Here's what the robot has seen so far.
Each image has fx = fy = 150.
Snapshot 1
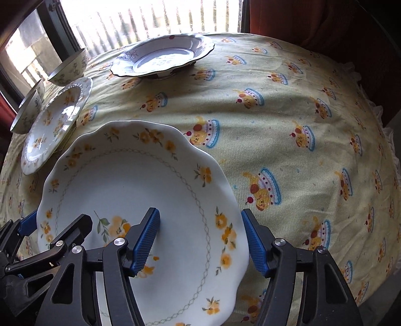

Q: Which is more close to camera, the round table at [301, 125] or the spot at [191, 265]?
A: the spot at [191, 265]
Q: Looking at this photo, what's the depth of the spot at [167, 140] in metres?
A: ~0.118 metres
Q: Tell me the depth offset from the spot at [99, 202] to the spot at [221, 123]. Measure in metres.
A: ~0.029 metres
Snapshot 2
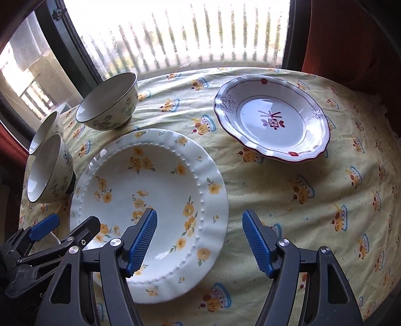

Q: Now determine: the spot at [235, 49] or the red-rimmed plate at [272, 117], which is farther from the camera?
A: the spot at [235, 49]
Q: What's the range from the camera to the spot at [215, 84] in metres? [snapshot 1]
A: ~0.183 metres
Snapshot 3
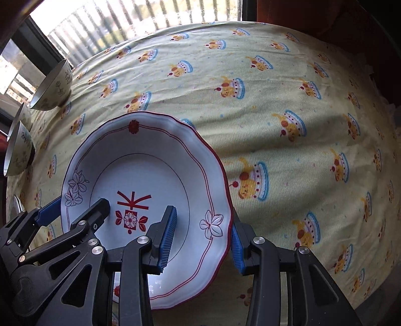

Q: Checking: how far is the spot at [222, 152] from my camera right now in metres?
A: ~0.142 metres
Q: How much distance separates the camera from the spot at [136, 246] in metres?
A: ~0.066 metres
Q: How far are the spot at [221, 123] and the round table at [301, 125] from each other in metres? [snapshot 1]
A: ~0.099 metres
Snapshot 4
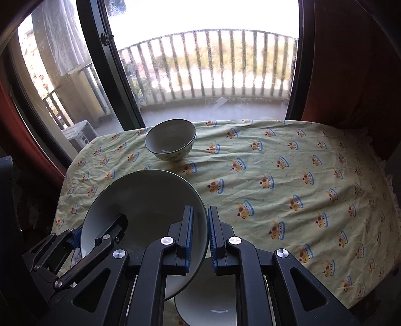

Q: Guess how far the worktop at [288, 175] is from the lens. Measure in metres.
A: ~0.325 metres
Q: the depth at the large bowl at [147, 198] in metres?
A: ~0.142 metres
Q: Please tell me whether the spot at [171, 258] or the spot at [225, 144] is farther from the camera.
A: the spot at [225, 144]
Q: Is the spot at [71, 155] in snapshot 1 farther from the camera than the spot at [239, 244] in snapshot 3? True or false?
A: true
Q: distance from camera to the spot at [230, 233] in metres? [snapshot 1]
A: ~0.090 metres
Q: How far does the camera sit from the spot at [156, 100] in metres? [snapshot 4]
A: ~0.623 metres
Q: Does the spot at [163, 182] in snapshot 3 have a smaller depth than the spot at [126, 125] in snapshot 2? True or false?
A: true
